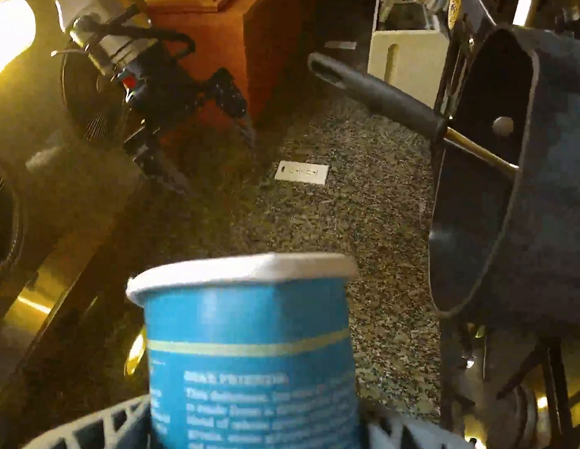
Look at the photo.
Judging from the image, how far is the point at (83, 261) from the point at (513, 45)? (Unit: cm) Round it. 65 cm
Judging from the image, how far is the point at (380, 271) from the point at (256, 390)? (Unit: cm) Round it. 66 cm
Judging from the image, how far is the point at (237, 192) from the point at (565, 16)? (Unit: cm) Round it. 66 cm
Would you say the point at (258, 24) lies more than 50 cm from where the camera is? yes
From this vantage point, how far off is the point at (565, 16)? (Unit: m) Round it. 0.32 m
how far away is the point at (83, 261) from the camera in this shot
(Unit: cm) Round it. 64 cm
